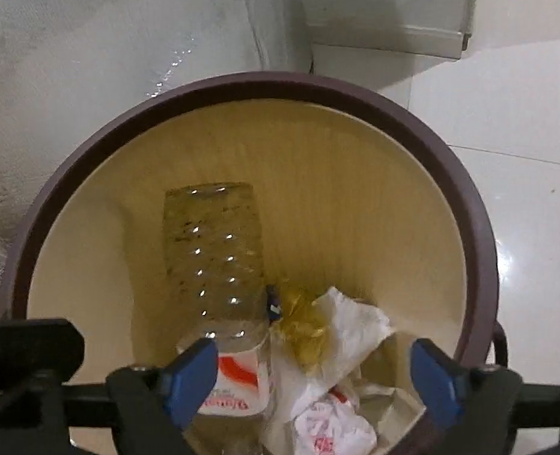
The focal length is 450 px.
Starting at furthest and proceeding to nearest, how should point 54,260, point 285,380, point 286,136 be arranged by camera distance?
point 285,380 > point 286,136 > point 54,260

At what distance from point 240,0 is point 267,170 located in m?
0.44

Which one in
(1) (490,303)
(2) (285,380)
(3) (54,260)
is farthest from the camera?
(2) (285,380)

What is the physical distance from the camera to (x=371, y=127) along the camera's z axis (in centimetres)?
24.0

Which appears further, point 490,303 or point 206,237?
point 206,237

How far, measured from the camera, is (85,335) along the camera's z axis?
0.26 metres

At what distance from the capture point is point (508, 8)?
108.3cm

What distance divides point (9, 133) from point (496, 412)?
1.193 ft

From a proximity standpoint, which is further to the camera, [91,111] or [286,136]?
[91,111]

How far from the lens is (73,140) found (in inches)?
14.79

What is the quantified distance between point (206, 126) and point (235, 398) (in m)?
0.18

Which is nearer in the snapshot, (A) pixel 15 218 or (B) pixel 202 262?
(B) pixel 202 262

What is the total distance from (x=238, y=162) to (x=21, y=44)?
208 millimetres

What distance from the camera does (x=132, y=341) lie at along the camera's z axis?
310mm

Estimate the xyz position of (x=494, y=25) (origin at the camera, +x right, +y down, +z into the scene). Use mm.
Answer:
(580, -564, 1043)

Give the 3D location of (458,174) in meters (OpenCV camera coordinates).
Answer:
(0.084, -0.026, 0.199)

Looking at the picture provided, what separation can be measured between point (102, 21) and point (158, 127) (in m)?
0.20

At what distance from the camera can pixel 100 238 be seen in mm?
273

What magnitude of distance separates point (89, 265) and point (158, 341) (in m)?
0.11

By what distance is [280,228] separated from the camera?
1.174 feet

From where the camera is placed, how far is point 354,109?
0.798 ft

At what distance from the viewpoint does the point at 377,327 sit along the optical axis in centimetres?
35.8

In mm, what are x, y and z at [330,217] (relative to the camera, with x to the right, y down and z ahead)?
(37, -7, 328)
